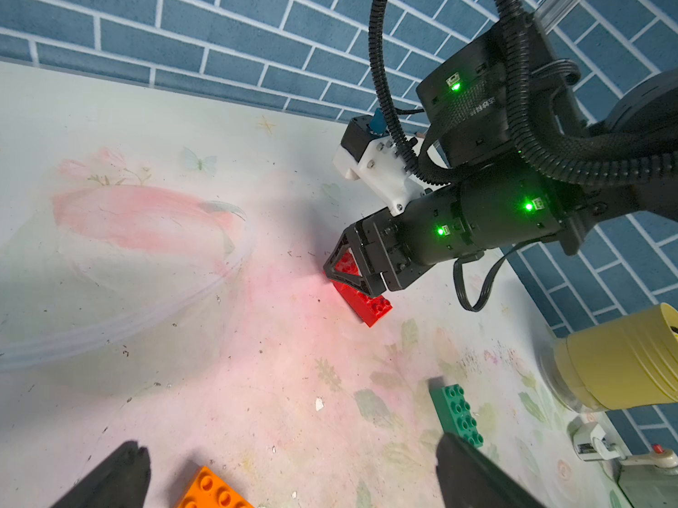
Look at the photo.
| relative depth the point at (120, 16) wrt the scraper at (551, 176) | Not in frame. |
